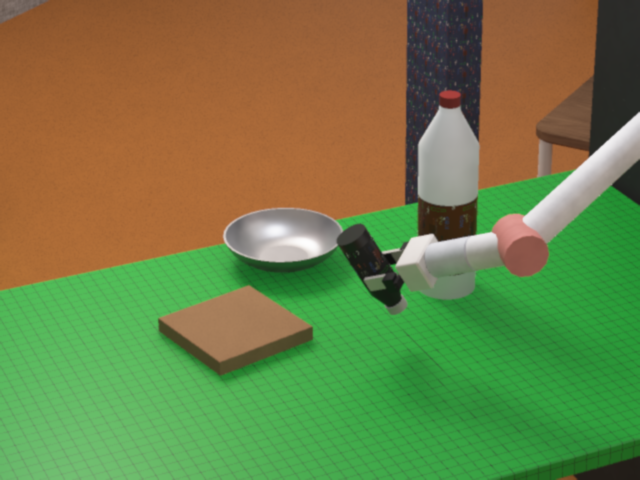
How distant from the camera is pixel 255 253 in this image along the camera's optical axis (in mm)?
2781

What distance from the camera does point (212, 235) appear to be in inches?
168.25

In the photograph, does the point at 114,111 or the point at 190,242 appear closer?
the point at 190,242

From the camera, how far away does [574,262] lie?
2.75m

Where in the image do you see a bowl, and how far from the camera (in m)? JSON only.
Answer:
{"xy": [282, 239], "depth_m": 2.818}

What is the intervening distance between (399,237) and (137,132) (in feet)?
6.94

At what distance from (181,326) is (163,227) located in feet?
5.87

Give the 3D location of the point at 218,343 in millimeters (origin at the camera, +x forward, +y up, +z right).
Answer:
(2497, -145, -143)

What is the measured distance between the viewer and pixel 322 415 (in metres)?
2.37

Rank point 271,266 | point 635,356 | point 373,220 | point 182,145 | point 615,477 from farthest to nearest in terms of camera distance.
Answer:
point 182,145, point 615,477, point 373,220, point 271,266, point 635,356

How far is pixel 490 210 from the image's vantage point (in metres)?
2.92

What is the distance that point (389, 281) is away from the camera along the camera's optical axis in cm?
242.8

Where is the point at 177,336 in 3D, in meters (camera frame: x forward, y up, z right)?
(2.531, -0.137, -0.203)

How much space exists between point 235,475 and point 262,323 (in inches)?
13.77

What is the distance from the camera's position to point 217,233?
428.3 cm

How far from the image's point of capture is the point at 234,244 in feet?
9.09

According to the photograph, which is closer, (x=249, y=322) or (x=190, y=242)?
(x=249, y=322)

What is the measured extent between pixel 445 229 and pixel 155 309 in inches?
17.51
